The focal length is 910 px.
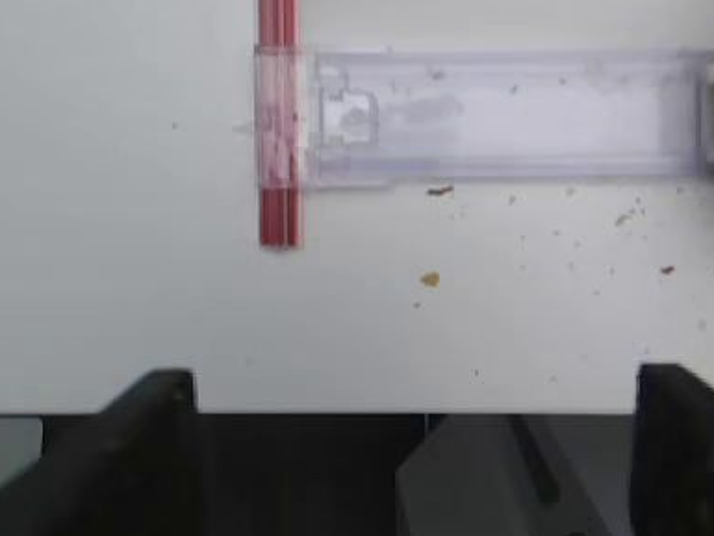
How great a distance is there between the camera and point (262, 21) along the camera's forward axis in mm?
247

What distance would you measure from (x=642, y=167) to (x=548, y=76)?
0.04 m

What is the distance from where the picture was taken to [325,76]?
9.72 inches

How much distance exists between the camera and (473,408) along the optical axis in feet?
0.85

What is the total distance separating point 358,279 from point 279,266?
0.02m

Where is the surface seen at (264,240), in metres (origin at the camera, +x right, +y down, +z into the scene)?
(-0.026, -0.008, 0.253)

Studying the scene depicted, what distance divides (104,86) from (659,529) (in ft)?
0.64

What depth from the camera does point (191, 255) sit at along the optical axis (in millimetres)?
255

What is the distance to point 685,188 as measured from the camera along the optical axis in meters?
0.25

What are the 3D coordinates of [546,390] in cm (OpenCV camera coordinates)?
(5.4, 3.5, 25.6)

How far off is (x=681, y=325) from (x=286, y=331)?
0.365ft

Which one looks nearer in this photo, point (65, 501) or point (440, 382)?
point (65, 501)

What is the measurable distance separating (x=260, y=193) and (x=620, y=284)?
0.340ft

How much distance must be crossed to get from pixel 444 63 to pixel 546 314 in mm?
75

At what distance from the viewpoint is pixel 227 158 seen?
252 millimetres

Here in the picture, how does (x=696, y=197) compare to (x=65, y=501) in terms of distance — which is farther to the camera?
(x=696, y=197)

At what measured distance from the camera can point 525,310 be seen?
0.25m

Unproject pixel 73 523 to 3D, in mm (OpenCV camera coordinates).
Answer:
(-25, 23, 84)

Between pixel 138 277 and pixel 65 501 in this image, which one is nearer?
pixel 65 501

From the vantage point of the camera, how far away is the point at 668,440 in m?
0.10

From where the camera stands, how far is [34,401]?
0.26 metres
